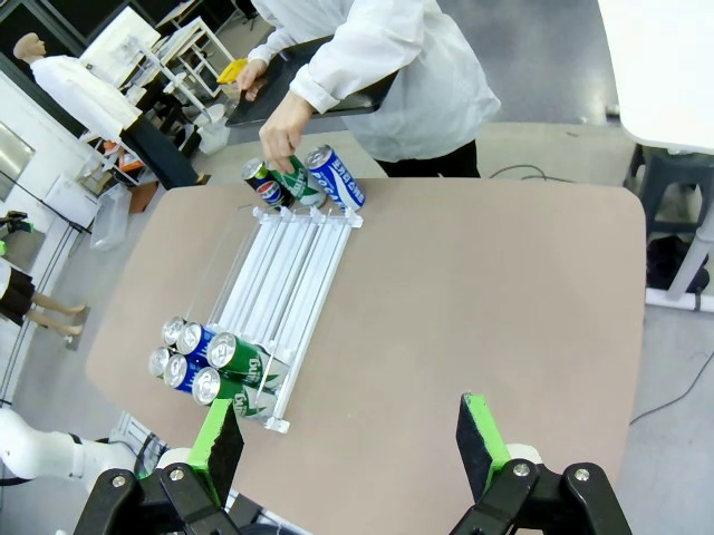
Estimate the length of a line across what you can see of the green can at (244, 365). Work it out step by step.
Actual size ≈ 5.2 cm
Edges: (238, 378), (255, 345)
Size in pixels = √((255 − 238)² + (378 − 345)²) = 37 px
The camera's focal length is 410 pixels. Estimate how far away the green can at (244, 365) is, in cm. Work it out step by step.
Depth = focal length × actual size ÷ size in pixels = 410 × 5.2 ÷ 37 = 57.6 cm
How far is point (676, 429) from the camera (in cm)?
94.0
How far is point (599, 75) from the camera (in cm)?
170.3
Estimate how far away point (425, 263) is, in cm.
61.2
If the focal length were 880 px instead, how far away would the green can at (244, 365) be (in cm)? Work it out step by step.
Depth = focal length × actual size ÷ size in pixels = 880 × 5.2 ÷ 37 = 123.7 cm
